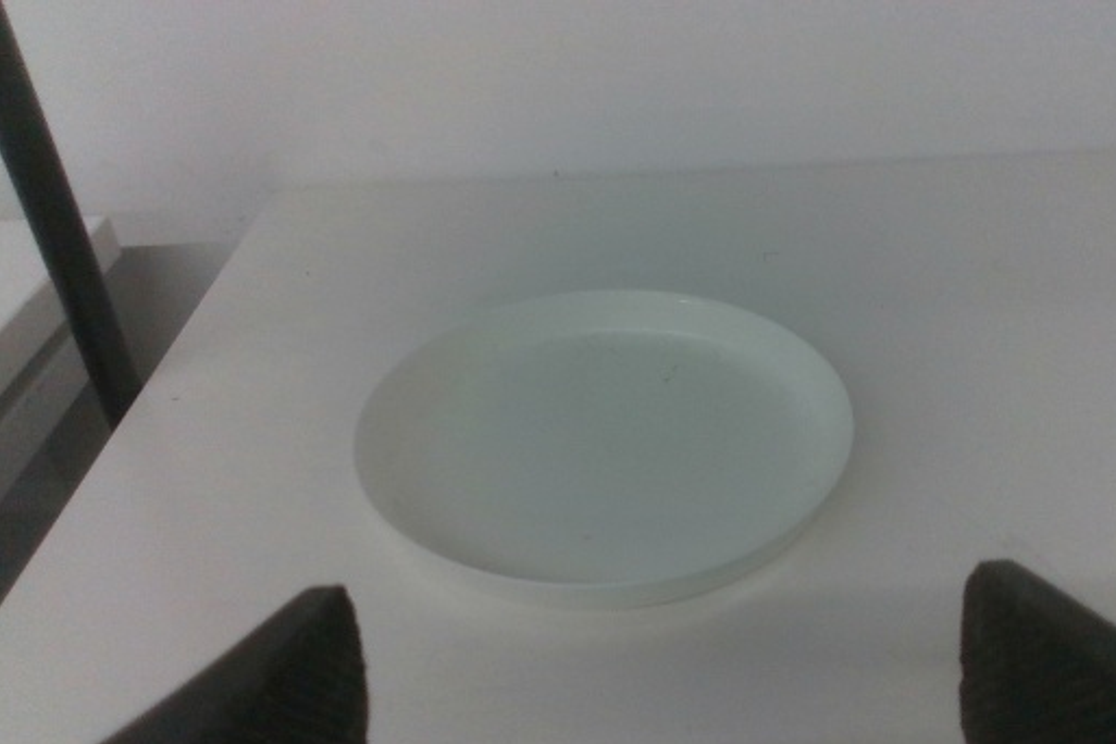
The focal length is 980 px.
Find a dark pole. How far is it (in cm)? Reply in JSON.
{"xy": [38, 162], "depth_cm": 37.3}
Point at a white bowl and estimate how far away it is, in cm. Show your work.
Position in the image: (603, 442)
Opposite edges: (357, 449), (849, 449)
Size in pixels = 849 - 357 = 492 px
True size ≈ 18.3 cm
Depth = focal length · true size / size in pixels = 980 · 18.3 / 492 = 36.5 cm
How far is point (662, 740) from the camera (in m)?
0.275
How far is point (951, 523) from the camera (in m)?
0.348
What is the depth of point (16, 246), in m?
0.580
